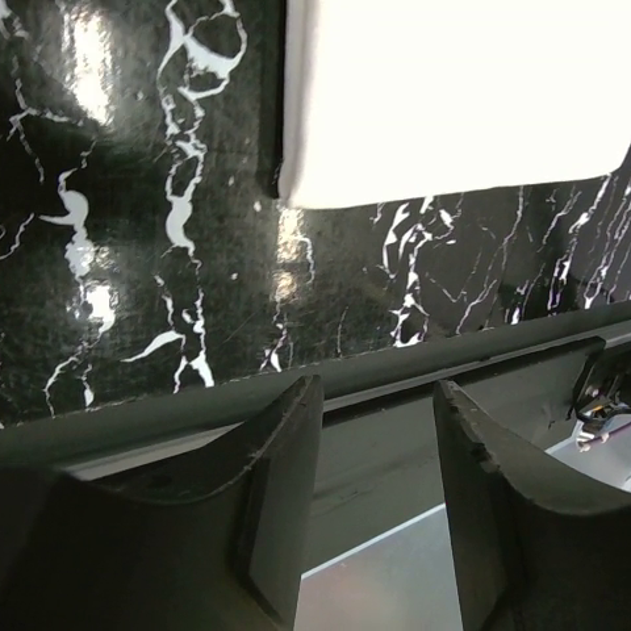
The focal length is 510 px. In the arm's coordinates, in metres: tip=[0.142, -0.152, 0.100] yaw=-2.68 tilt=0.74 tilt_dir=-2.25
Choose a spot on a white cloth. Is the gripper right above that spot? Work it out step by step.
White cloth: at (418, 97)
Going straight down, the gripper lands at: (236, 269)
Error right in the picture ≈ 0.084 m
Error up in the picture ≈ 0.059 m
Picture right, in the arm's axes = (cos(yaw), sin(yaw)) = (cos(-2.68), sin(-2.68)) = (-0.895, -0.445)
Picture up, in the arm's axes = (-sin(yaw), cos(yaw)) = (0.445, -0.895)
Move = error right × picture right + error up × picture up = 0.084 × (-0.895, -0.445) + 0.059 × (0.445, -0.895) = (-0.049, -0.090) m
Target = tip + move = (0.142, -0.152) + (-0.049, -0.090) = (0.093, -0.242) m
Distance to move = √((-0.049)² + (-0.090)²) = 0.102 m
Lined up (within 0.02 m)? 0.102 ≥ 0.02, so no
